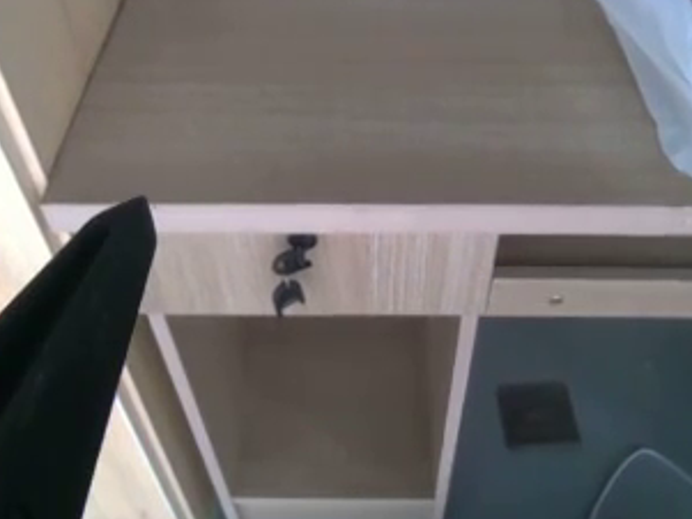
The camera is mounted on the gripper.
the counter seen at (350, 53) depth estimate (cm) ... 63
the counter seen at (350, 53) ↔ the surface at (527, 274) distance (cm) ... 23
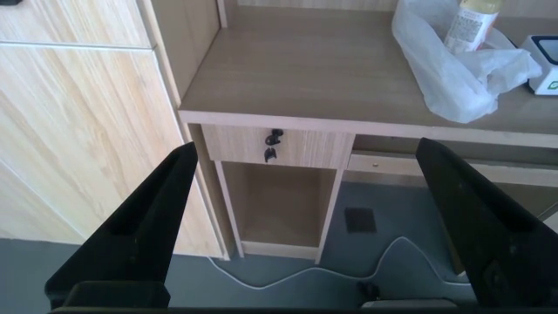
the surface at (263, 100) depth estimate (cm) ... 52
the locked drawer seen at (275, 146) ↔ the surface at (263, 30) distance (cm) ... 32
